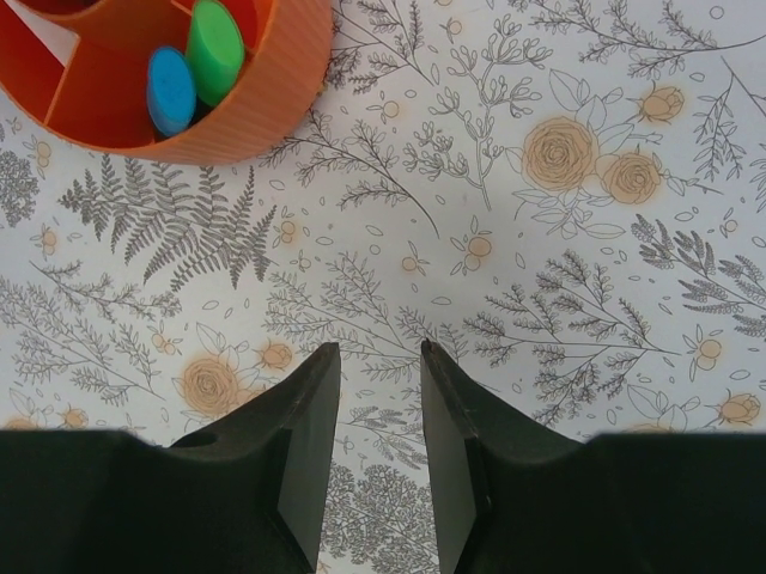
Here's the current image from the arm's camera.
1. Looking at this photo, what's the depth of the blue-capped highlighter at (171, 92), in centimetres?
Around 16.9 centimetres
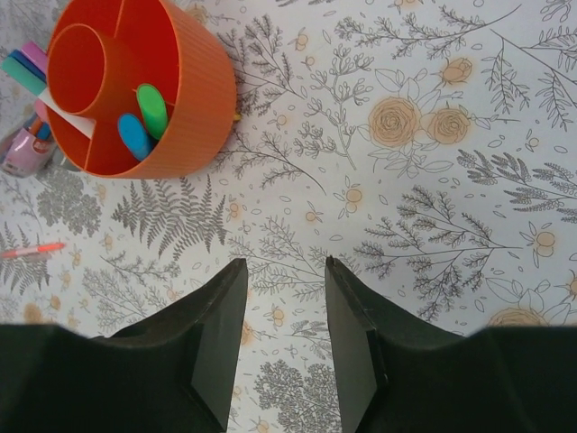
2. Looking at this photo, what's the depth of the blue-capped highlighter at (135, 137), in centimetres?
Around 23.5 centimetres
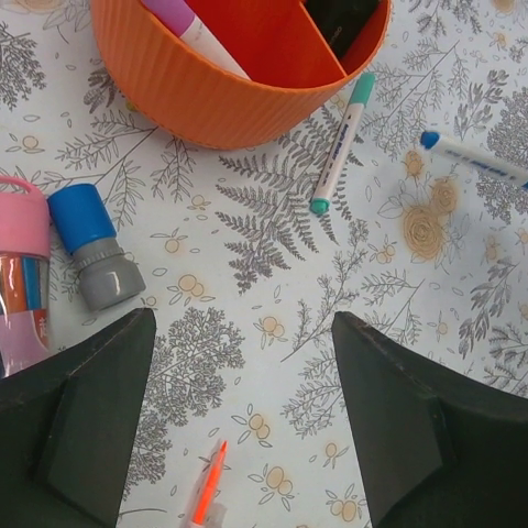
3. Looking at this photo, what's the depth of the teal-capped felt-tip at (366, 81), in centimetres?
Around 32.7 centimetres
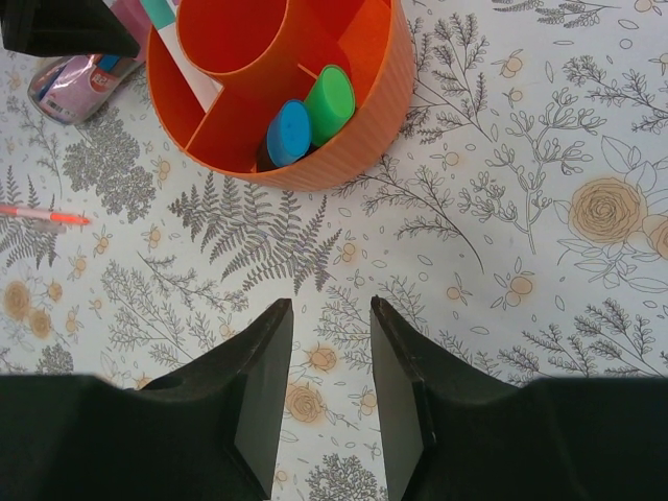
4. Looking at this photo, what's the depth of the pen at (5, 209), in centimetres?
Around 42.3 centimetres
